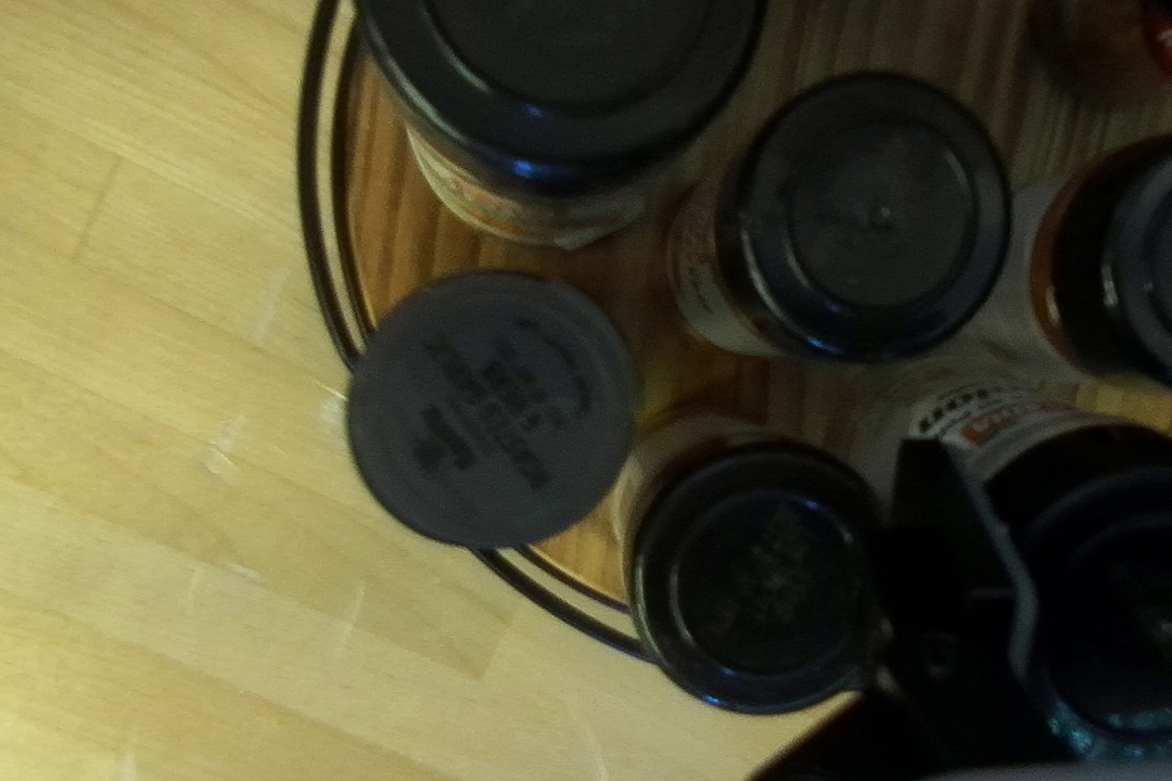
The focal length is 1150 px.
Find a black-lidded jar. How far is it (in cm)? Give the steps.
Position in the image: (497, 378)
Opposite edges: (350, 386), (632, 433)
Apparent size = sqrt((632 - 350)^2 + (433 - 386)^2) = 286 px
Actual size: about 4.0 cm
Depth = focal length * actual size / apparent size = 1150 * 4.0 / 286 = 16.1 cm
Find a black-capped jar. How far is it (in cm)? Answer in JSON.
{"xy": [1170, 284], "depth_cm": 18.0}
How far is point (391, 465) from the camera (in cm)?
16.3
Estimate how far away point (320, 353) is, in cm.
29.2
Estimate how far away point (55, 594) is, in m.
0.291
